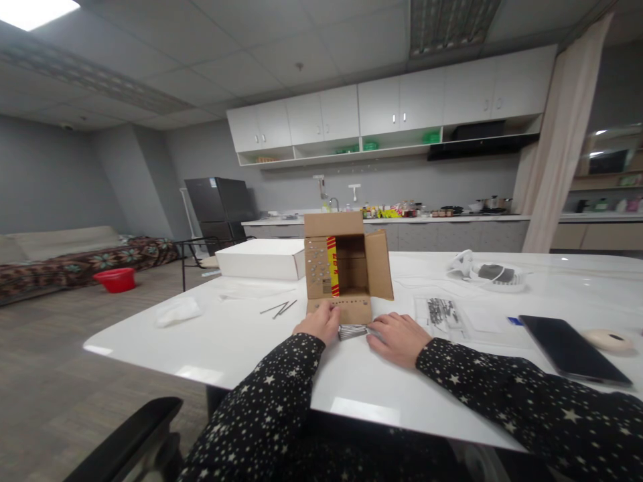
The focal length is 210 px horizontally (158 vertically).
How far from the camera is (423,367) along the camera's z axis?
0.287 m

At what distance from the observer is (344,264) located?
2.082 ft

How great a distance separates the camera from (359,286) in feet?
2.155

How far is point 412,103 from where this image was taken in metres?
1.906

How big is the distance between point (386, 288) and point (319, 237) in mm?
221

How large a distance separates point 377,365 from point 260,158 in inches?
123.74

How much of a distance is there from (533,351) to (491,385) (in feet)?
0.585

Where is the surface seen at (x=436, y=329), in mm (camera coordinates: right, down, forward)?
(236, 242, 399)

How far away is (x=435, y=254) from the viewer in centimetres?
84.2

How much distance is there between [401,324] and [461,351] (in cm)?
10.2

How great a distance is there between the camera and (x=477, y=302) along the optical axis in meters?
0.482

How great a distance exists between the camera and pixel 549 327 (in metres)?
0.353

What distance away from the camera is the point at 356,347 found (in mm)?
372

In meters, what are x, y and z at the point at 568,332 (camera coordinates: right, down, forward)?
(0.463, 0.229, 0.331)

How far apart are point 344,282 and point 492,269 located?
1.433 ft

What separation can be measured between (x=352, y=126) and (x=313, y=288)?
2458 mm

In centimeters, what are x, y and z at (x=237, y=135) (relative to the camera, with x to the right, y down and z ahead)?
(-100.6, -171.2, 279.7)

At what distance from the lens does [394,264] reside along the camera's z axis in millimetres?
781
